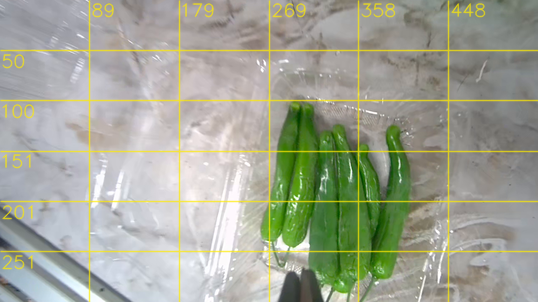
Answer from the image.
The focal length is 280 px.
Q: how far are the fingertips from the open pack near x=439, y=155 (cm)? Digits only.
16.9
